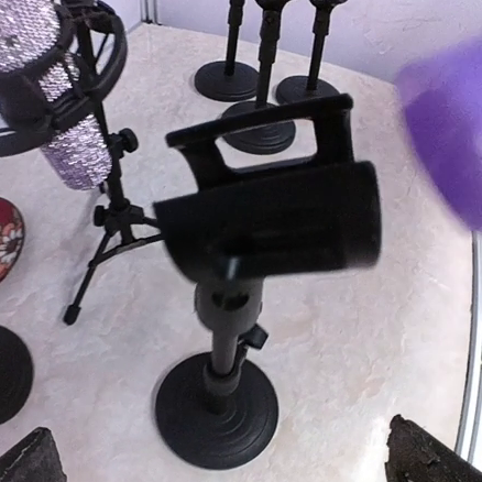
**If this image is rotated 90 degrees counterclockwise, would the purple microphone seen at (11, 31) end up above or below the gripper?**
Below.

**Moving the purple microphone away from the photo's centre by pushing: which side is the pusher on, right or left?**
Right.

